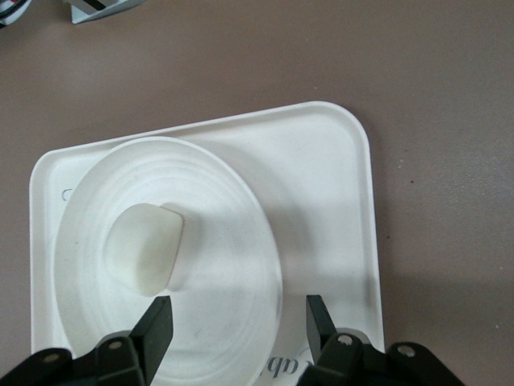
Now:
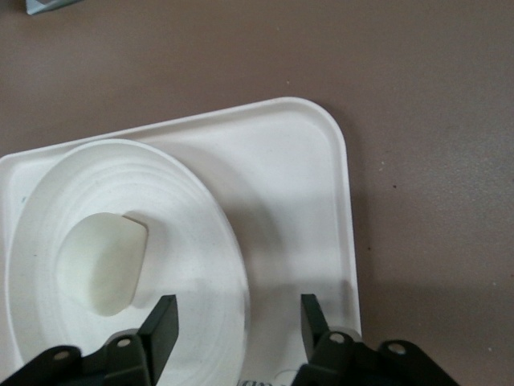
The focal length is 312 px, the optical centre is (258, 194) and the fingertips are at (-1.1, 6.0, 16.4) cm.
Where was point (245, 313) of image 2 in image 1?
[278, 300]
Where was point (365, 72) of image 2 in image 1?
[386, 80]
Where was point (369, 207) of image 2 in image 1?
[388, 200]
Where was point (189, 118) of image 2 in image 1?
[225, 119]
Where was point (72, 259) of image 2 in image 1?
[120, 243]
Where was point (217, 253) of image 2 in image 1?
[249, 242]
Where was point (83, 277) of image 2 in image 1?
[130, 259]
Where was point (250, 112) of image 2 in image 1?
[281, 115]
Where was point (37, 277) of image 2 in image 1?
[78, 263]
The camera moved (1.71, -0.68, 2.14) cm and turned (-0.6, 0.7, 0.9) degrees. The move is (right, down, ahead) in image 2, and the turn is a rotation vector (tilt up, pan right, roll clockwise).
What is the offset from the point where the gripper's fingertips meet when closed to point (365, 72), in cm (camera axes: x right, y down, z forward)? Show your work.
Same point in image 1: (386, 80)
Lens distortion: small
Without the rotation = (386, 80) rotated by (0.6, -0.7, -0.9) degrees = (380, 75)
Disparity in x = 380 - 365 = 15 px
Pixels from centre = 380 - 258 = 122 px
Depth = (focal length * move right - pixels from centre * move ahead) / disparity = (312 * 1.71 - 122 * 2.14) / 15 = (533.52 - 261.08) / 15 = 272.44 / 15 = 18.2 cm
Right of the camera = (x - centre x) * depth / focal length = (365 - 258) * 18.2 / 312 = 6.2 cm
Down from the camera = (y - centre y) * depth / focal length = (72 - 194) * 18.2 / 312 = -7.1 cm
Offset = (right, down, depth) - fingertips = (6.2, -7.1, 18.2) - (-1.1, 6.0, 16.4) = (7.3, -13.1, 1.8) cm
Would the fingertips close on that exact spot? no
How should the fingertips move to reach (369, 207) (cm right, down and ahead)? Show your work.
Same point in image 1: (388, 200)
Lens distortion: small
Without the rotation = (388, 200) rotated by (0.6, -0.7, -0.9) degrees = (384, 195)
Disparity in x = 384 - 369 = 15 px
Pixels from centre = 384 - 258 = 126 px
Depth = (focal length * move right - pixels from centre * move ahead) / disparity = (312 * 1.71 - 126 * 2.14) / 15 = (533.52 - 269.64) / 15 = 263.88 / 15 = 17.6 cm
Right of the camera = (x - centre x) * depth / focal length = (369 - 258) * 17.6 / 312 = 6.3 cm
Down from the camera = (y - centre y) * depth / focal length = (207 - 194) * 17.6 / 312 = 0.7 cm
Offset = (right, down, depth) - fingertips = (6.3, 0.7, 17.6) - (-1.1, 6.0, 16.4) = (7.4, -5.3, 1.2) cm
Would the fingertips close on that exact spot? no
